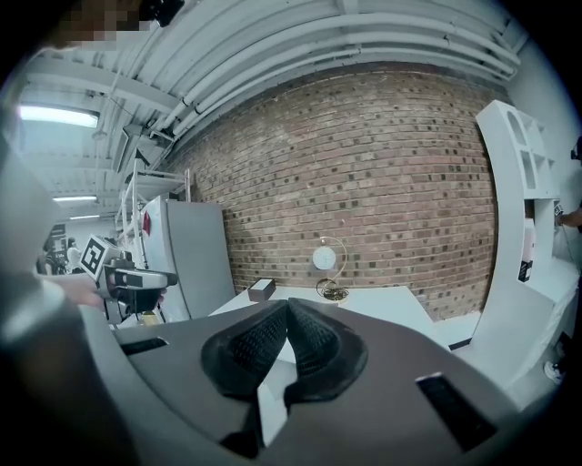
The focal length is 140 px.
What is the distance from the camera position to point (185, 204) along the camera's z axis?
82.4 cm

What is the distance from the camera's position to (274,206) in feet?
3.39

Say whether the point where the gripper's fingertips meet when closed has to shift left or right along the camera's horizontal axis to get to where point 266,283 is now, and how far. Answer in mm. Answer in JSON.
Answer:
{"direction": "left", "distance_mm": 162}

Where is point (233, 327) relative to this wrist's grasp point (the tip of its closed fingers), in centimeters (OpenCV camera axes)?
(-2.2, -0.4, -4.9)

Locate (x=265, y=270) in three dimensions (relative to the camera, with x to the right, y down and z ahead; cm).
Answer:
(-20.6, 34.0, 112.2)

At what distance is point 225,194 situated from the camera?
3.947 ft

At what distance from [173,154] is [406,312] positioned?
3033 mm

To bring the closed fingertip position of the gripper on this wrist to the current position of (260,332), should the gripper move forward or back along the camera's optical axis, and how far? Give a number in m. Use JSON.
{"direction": "back", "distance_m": 0.040}

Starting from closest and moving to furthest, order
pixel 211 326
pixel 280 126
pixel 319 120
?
1. pixel 211 326
2. pixel 319 120
3. pixel 280 126

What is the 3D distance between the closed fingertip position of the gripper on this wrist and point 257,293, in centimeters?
85.5

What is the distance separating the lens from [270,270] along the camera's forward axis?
1.10 metres

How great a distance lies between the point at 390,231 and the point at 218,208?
1338mm

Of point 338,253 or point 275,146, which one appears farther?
point 275,146

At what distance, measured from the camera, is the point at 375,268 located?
817 mm

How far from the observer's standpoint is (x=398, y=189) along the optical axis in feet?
2.35

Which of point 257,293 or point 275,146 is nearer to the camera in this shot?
point 257,293

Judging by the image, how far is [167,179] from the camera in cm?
109.3

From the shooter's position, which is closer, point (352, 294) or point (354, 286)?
point (352, 294)

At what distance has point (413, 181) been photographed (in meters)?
0.67

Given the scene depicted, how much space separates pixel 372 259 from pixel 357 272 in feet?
0.43

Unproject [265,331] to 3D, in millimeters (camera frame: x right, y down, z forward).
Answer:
(-15, 61, 71)

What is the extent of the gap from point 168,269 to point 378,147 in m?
1.54

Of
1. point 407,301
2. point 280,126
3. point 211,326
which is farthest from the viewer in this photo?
point 280,126

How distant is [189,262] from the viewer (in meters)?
0.82

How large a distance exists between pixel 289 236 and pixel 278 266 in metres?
0.27

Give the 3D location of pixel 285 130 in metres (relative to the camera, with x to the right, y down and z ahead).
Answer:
(-0.034, -0.777, 0.931)

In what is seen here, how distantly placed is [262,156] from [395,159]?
96.9 cm
